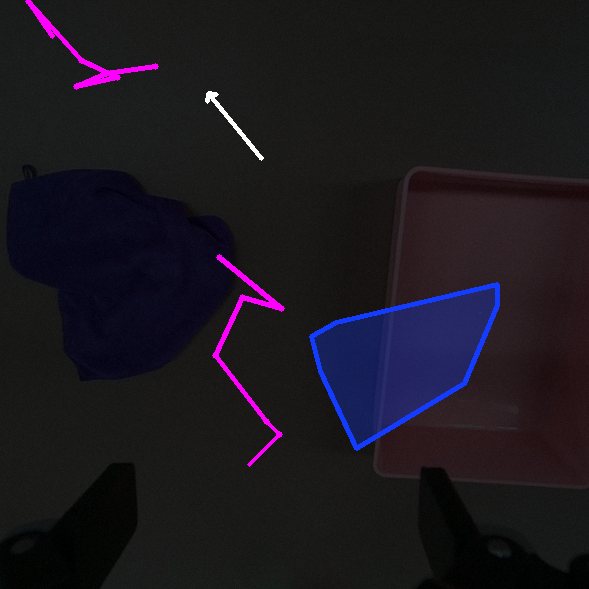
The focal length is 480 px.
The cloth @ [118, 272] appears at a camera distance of 552 millimetres.
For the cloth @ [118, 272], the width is 248 millimetres.
